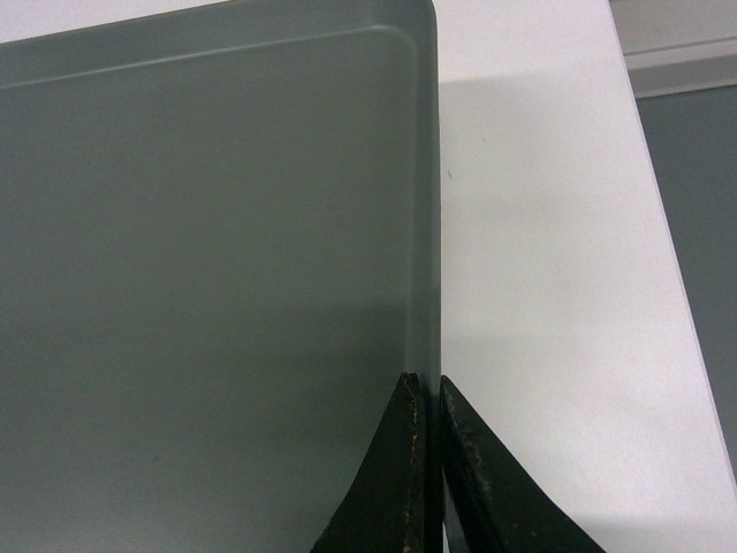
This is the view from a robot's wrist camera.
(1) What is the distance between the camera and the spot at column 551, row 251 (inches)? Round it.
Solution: 9 in.
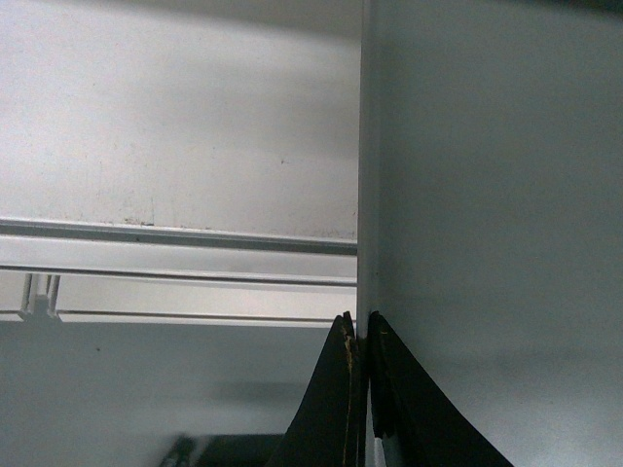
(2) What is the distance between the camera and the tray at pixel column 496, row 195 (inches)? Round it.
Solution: 5 in.
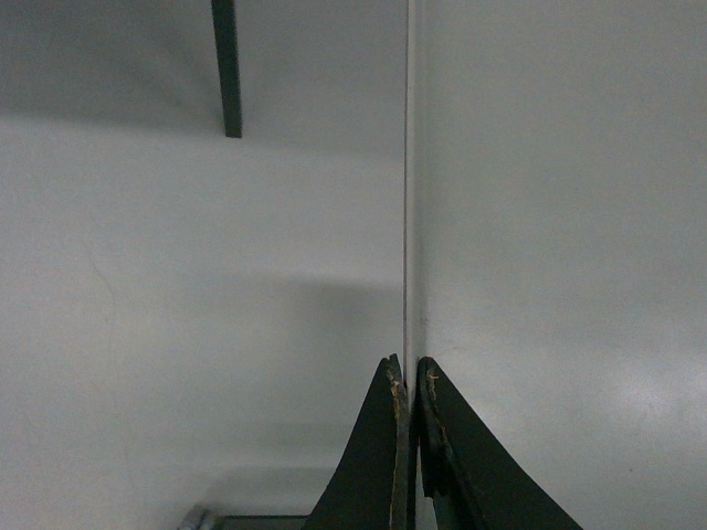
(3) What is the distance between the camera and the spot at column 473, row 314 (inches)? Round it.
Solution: 18 in.
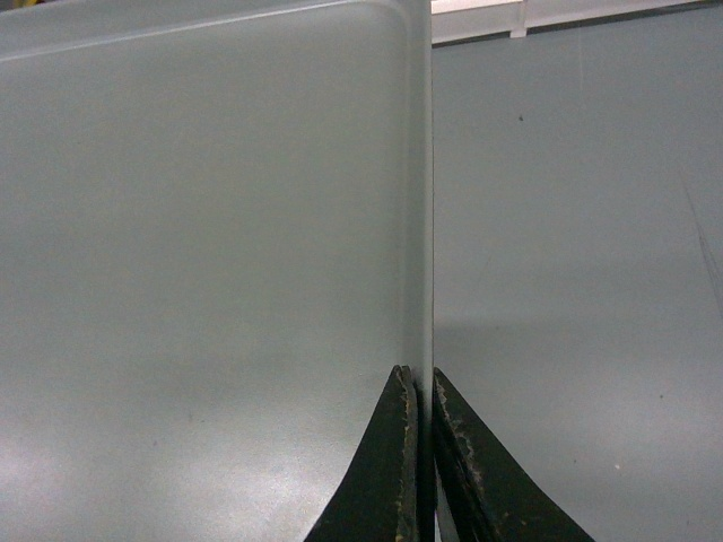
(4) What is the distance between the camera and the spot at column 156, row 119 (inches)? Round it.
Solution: 7 in.
